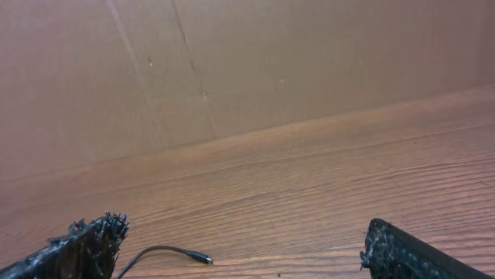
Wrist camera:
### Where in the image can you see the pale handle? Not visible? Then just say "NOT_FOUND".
NOT_FOUND

### Say whether the plug at pixel x=203, y=259 is left of the gripper. Answer yes or no. Not visible? Then just say "NOT_FOUND".
yes

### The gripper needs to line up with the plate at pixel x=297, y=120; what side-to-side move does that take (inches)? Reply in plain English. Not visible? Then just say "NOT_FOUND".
NOT_FOUND

